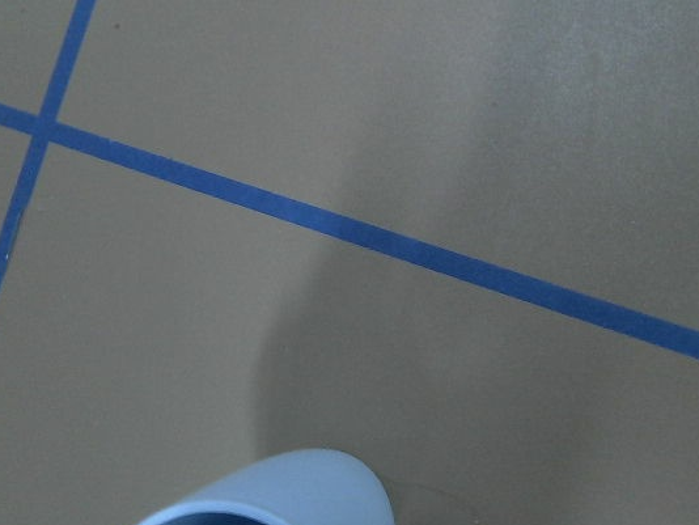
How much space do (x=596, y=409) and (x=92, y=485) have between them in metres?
0.217

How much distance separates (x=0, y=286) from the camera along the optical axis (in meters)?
0.282

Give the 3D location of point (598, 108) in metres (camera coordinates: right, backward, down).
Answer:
(0.093, -0.225, -0.058)

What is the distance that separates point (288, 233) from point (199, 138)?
58mm

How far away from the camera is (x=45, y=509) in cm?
27.6

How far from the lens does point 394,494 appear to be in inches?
9.44

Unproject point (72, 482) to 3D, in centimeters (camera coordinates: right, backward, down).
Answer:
(-12.4, -27.3, 9.9)

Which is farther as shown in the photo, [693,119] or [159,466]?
[159,466]

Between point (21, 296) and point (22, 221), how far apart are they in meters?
0.034

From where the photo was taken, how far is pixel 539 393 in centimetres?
22.8

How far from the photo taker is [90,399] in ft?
0.890

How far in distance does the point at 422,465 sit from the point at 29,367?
0.599 feet

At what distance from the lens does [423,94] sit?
0.240 m

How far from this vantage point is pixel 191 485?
26.0cm

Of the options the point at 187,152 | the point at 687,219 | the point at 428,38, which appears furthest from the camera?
the point at 187,152

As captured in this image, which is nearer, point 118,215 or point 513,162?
point 513,162

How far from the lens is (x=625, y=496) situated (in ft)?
0.723

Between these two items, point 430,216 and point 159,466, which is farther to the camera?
point 159,466

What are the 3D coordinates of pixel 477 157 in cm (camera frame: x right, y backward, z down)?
(5.0, -23.5, -4.1)

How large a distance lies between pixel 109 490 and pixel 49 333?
76mm

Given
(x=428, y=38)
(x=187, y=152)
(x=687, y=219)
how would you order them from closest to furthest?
1. (x=687, y=219)
2. (x=428, y=38)
3. (x=187, y=152)

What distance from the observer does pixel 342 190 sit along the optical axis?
24.7 cm

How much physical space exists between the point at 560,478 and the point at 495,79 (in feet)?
0.508
